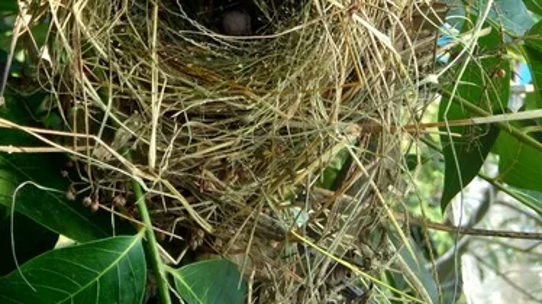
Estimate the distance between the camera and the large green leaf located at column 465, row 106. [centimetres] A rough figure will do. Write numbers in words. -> forty-seven centimetres
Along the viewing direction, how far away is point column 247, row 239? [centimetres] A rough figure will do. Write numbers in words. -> forty-five centimetres
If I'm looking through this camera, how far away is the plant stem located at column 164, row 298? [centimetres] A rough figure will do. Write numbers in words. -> forty-two centimetres
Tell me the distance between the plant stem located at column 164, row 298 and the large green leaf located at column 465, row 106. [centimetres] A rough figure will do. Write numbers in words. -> twelve centimetres
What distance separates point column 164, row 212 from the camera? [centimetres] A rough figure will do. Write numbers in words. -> forty-five centimetres
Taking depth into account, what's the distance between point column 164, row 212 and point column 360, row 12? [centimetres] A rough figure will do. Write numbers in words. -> nine centimetres
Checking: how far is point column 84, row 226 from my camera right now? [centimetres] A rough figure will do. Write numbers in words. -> forty-four centimetres
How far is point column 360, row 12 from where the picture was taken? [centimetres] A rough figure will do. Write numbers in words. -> forty-four centimetres
